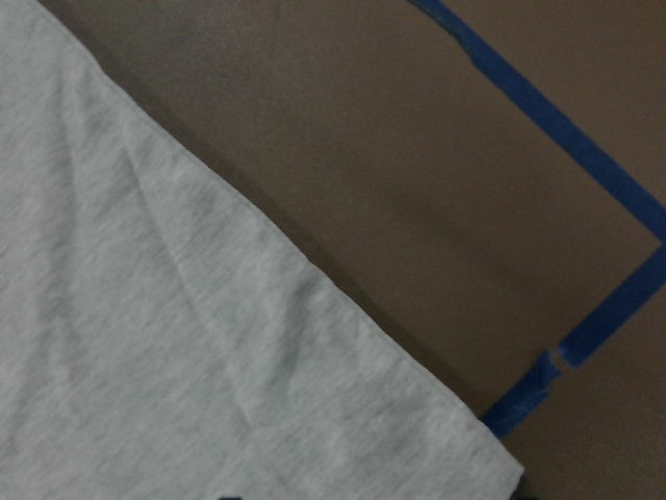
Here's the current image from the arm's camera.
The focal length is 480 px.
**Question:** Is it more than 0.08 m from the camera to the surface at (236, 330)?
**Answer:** Yes.

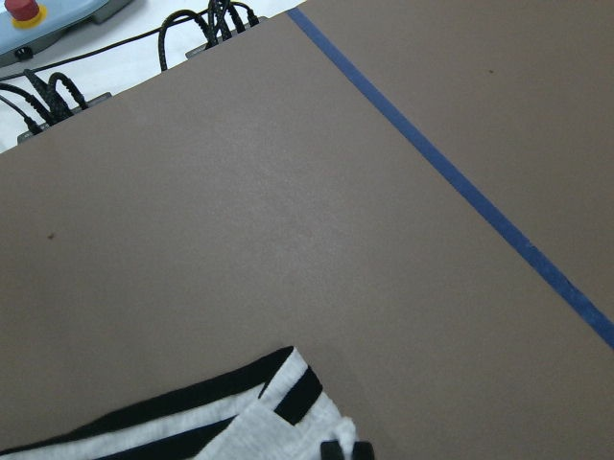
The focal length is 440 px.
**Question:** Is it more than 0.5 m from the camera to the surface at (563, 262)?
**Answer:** No.

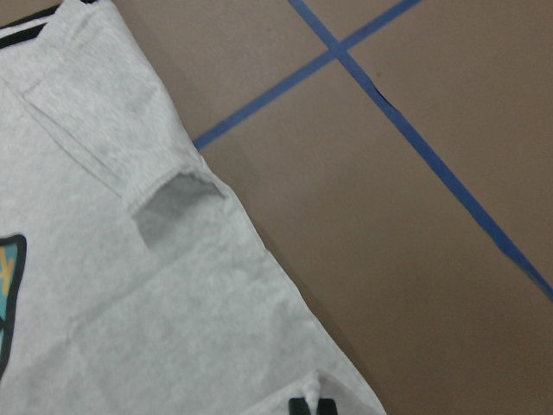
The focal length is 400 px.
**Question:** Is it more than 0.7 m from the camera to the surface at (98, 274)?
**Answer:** No.

